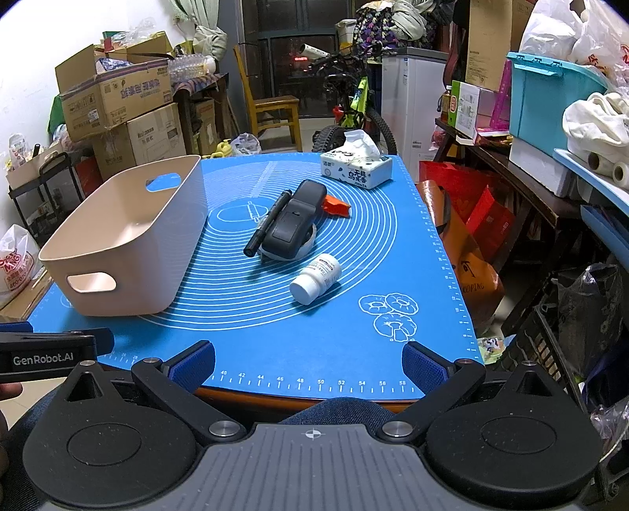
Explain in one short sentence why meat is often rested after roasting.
Resting lets the juices settle back into the meat, so less runs out when it is carved.
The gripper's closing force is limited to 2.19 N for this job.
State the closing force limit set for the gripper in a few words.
2.19 N
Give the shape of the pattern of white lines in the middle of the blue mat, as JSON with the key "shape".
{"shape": "concentric circles"}
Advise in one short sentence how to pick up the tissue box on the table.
Grip the box gently by its sides so that the cardboard isn't crushed and the tissue on top isn't torn.
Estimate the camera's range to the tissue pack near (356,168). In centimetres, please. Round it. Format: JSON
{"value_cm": 56}
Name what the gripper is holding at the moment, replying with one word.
Nothing
